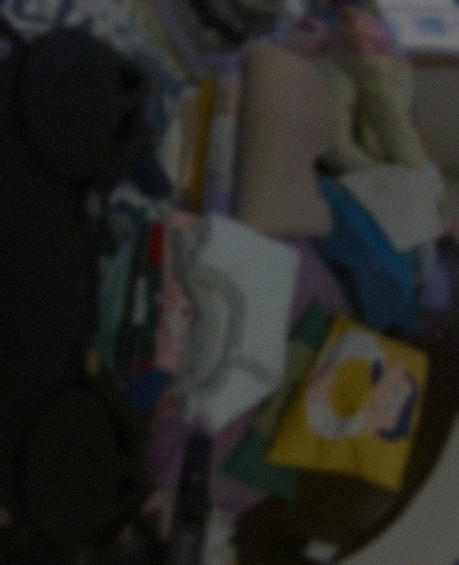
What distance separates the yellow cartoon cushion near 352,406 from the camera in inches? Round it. About 18 inches
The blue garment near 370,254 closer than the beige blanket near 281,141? Nope
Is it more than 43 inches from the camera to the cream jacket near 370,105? Nope
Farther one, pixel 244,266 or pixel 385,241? Pixel 385,241
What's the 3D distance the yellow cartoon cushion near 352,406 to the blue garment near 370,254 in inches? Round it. About 14 inches
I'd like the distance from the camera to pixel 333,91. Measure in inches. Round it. About 20 inches
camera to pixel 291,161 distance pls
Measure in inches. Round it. About 9 inches
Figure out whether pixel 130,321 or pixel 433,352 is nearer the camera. Pixel 130,321
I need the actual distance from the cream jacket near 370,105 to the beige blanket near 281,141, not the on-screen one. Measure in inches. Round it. About 21 inches
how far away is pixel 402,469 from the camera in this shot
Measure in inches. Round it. About 16 inches
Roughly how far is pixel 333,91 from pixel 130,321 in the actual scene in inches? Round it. About 28 inches
